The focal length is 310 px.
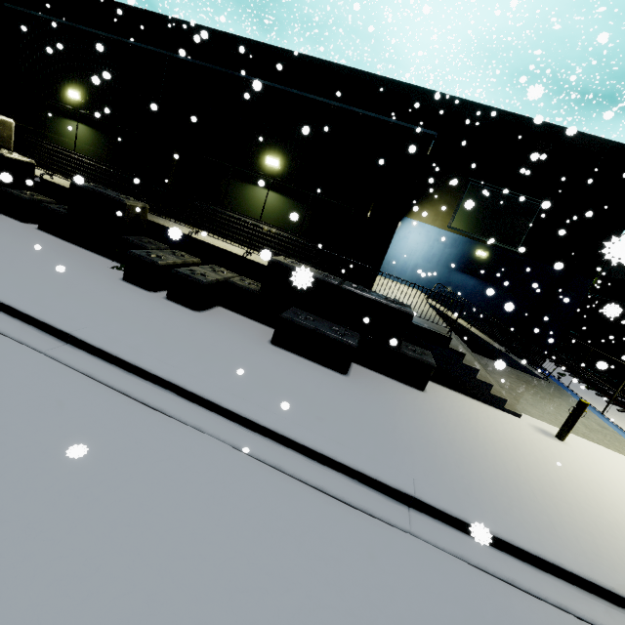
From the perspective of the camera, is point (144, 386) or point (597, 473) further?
point (597, 473)

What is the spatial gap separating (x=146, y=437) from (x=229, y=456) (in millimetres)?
1111

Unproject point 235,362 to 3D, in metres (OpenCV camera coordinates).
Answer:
(-1.51, 0.99, 6.16)

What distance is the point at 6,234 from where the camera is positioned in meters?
8.42

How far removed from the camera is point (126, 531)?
9.91 ft

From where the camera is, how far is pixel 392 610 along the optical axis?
3.16 metres

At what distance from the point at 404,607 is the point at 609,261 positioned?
40.8m

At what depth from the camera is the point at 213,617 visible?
2637mm

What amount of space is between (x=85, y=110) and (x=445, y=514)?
1612 cm

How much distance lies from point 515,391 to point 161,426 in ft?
38.1

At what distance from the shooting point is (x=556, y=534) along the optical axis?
4648 mm

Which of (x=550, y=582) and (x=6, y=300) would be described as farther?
(x=6, y=300)

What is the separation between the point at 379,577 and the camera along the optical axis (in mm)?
3432

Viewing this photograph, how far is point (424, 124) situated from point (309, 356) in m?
14.7

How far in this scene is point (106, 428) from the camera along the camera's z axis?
405 cm

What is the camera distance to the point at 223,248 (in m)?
9.51

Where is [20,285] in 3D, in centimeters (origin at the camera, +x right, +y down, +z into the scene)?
(-575, -53, 617)

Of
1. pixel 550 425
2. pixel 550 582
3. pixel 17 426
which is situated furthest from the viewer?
pixel 550 425

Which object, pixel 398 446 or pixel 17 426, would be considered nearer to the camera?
pixel 17 426

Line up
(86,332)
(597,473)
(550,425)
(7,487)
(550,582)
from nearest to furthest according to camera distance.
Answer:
1. (7,487)
2. (550,582)
3. (86,332)
4. (597,473)
5. (550,425)

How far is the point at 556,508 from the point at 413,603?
360cm

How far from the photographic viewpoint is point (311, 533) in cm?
364

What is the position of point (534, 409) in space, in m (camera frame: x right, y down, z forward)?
(7.10, 3.11, 9.99)
